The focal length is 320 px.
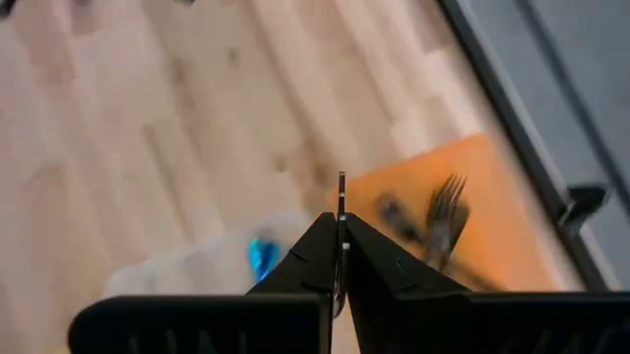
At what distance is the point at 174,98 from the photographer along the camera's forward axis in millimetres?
366

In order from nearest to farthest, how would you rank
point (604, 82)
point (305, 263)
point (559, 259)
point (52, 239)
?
point (305, 263)
point (52, 239)
point (559, 259)
point (604, 82)

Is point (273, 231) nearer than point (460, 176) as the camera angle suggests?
Yes

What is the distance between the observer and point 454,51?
41.7 cm

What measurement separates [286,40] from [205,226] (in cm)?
24.1

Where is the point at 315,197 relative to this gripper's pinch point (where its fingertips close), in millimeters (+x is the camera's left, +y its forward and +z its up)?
(8, 258, -7)

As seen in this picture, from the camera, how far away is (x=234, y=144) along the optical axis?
0.367m

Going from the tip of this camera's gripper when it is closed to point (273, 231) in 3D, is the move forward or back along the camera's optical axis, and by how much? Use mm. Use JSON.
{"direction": "forward", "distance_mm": 246}

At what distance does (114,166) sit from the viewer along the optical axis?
347 millimetres

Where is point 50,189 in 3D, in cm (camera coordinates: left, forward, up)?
(27.7, 33.5, -1.5)

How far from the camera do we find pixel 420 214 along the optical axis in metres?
0.375

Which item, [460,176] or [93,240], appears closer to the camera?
[93,240]

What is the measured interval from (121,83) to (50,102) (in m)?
0.076

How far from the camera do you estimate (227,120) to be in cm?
37.0

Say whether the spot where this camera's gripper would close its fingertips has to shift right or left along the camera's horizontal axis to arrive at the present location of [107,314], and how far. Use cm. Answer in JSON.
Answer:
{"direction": "left", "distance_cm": 3.2}

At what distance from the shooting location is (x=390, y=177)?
380 mm

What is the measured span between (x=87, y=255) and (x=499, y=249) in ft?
1.504

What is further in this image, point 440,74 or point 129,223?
point 440,74

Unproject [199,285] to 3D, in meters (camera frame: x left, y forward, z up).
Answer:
(0.120, 0.337, -0.117)

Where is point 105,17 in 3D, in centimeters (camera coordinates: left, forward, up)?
(24.3, 37.2, 18.5)

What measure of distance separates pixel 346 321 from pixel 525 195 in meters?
0.267

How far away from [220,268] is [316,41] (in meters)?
0.291

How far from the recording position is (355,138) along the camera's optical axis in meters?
0.384

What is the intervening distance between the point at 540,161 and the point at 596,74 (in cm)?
127.8

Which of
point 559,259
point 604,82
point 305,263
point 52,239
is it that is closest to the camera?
point 305,263

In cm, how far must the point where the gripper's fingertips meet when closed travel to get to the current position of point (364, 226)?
1.7

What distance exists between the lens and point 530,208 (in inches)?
15.46
